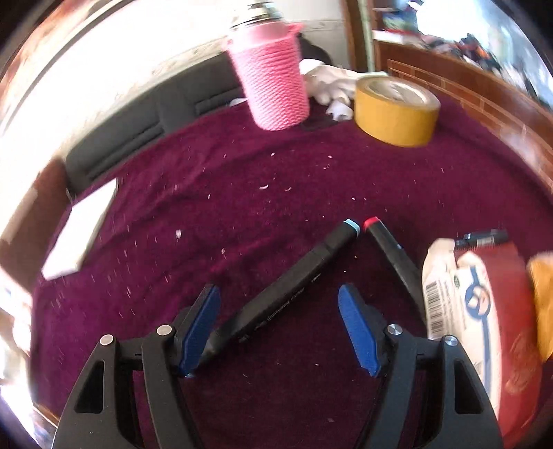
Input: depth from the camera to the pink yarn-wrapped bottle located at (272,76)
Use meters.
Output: 0.194 meters.
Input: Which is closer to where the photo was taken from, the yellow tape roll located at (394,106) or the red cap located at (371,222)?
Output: It's the red cap.
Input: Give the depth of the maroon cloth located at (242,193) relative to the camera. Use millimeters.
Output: The depth is 193 millimeters.
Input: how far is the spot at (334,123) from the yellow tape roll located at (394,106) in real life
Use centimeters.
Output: Best guess: 8.6 centimeters.
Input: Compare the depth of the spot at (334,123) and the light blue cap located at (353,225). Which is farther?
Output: I'd go with the spot at (334,123).
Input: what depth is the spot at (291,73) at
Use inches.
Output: The depth is 7.7 inches.
